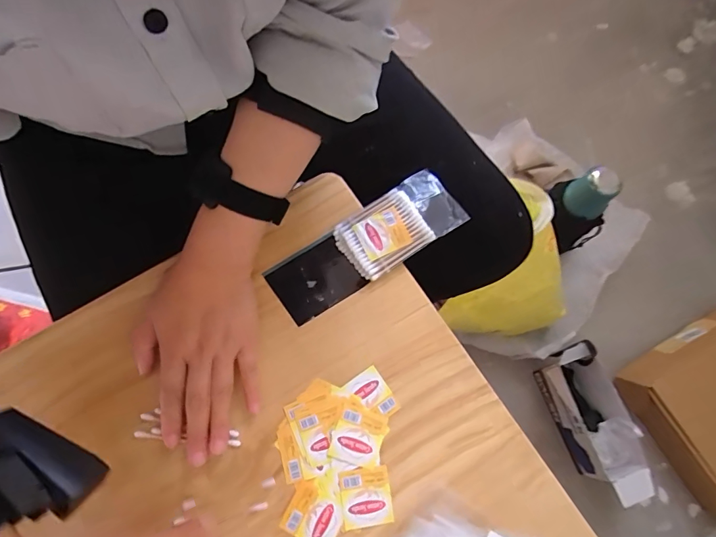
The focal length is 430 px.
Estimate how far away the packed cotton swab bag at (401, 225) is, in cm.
39.7
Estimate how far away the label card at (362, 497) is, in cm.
34.1
